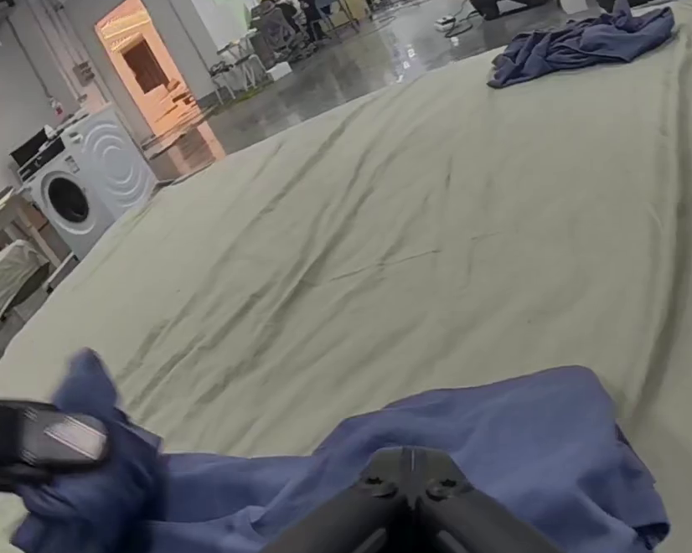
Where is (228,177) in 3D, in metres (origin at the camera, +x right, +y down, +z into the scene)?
(-0.280, -0.230, 1.092)

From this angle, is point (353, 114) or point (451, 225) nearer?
point (451, 225)

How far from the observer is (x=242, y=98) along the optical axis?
6.335 m

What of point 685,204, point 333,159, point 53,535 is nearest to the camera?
point 53,535

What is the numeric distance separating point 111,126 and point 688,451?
3446 mm

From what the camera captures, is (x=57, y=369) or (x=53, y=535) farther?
(x=57, y=369)

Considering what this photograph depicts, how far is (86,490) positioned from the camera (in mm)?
238

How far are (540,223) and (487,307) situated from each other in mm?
111

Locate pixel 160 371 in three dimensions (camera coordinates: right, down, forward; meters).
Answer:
(-0.214, 0.108, 0.519)

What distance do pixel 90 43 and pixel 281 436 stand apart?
8894 millimetres

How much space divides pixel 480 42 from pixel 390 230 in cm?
328.4

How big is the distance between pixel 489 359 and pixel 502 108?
49.7 cm

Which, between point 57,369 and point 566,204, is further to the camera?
point 57,369

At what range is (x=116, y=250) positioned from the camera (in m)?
1.089

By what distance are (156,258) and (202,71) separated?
726.8cm

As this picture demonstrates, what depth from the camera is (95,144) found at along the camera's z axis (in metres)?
2.773

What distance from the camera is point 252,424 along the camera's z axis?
38.4cm

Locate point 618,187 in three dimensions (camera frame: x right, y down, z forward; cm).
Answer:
(25.7, -8.4, 39.6)

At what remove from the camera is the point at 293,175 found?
85.7 cm

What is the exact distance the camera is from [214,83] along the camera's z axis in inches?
271.04

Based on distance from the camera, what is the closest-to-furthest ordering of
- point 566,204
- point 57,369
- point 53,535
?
point 53,535 → point 566,204 → point 57,369

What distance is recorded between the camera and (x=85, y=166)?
2672mm

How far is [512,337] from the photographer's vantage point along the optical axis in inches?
12.89
